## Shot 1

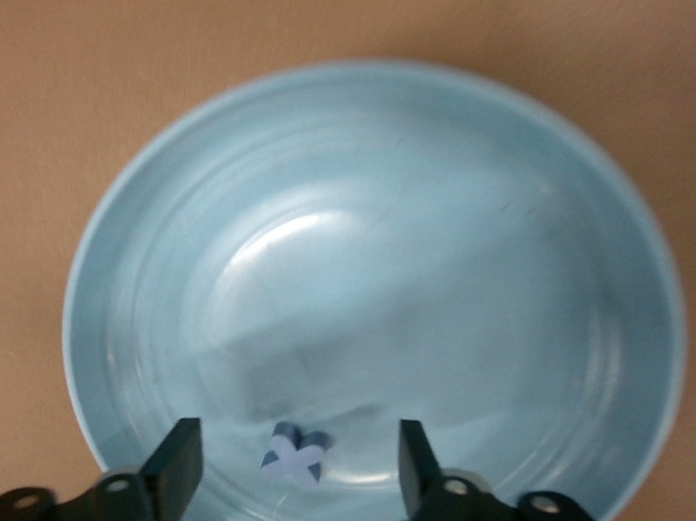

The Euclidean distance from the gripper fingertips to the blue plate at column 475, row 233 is 10.0 cm.
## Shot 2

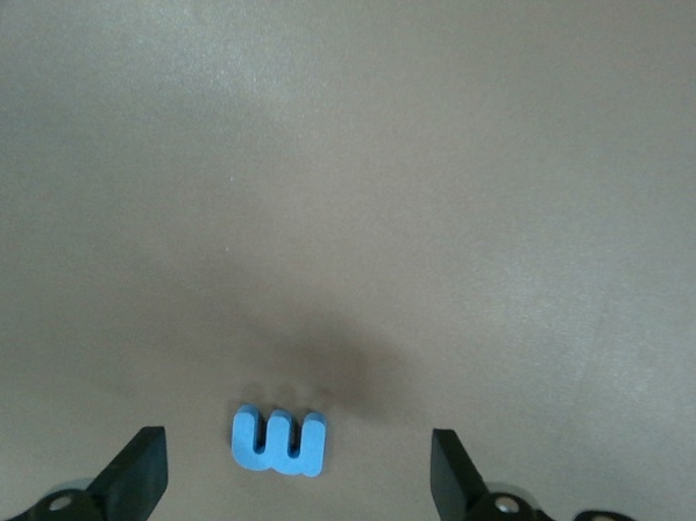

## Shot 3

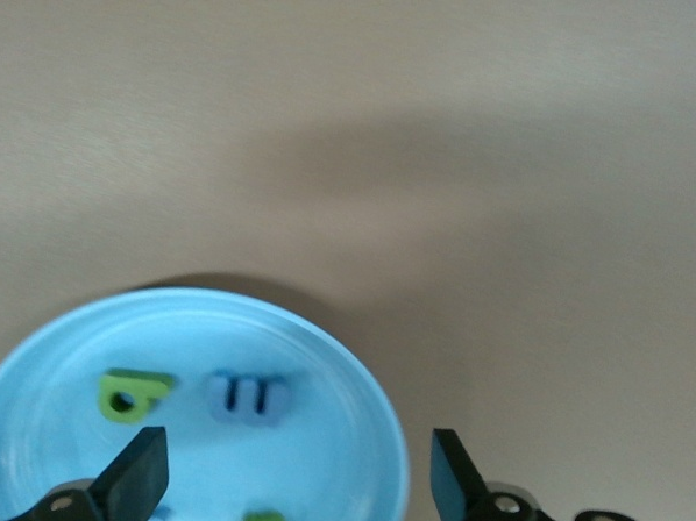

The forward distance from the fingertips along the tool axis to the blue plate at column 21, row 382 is 3.5 cm.
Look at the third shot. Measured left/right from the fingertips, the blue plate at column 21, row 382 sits 12.5 cm to the left.
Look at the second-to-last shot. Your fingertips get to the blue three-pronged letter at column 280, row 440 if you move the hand 0.8 cm to the left, 0.1 cm up and 1.0 cm forward.
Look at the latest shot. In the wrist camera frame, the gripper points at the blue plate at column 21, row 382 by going up.
